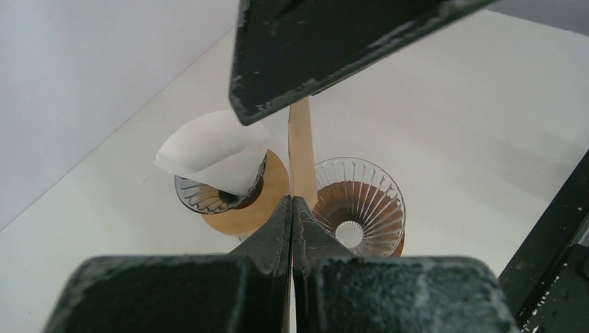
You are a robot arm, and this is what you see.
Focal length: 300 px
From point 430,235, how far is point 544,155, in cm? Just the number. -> 19.1
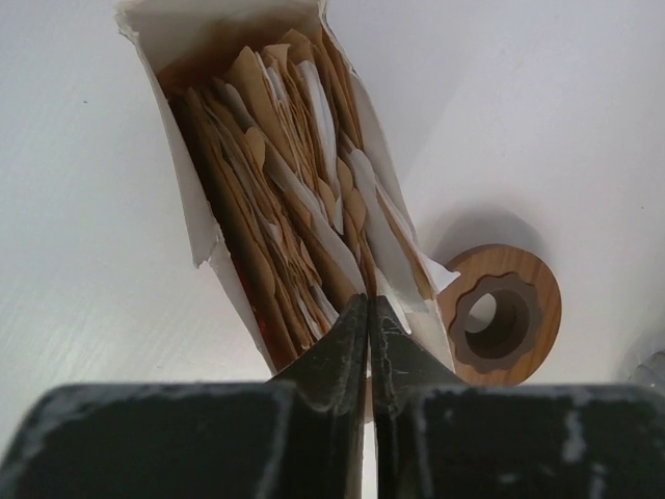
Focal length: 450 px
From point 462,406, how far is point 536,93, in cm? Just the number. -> 30.0
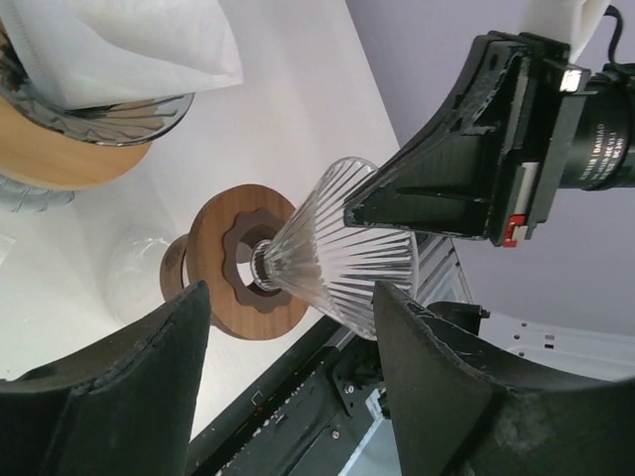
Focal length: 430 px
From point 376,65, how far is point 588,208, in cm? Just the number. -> 40.6
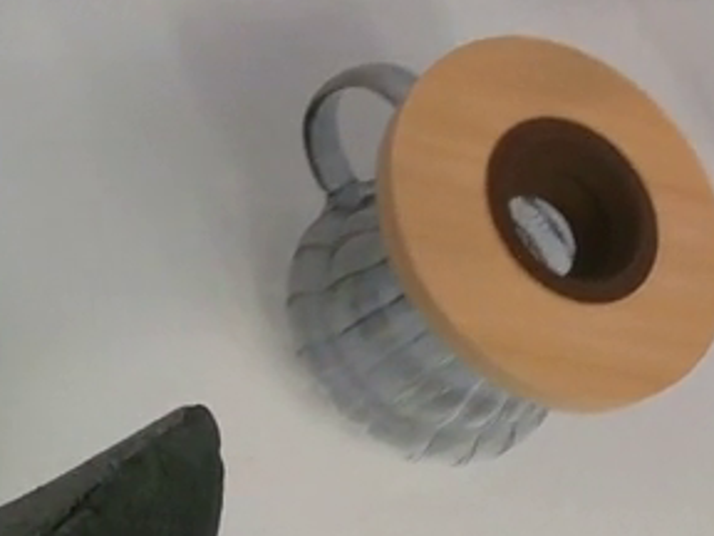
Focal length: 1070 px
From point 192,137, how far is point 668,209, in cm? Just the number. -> 17.4
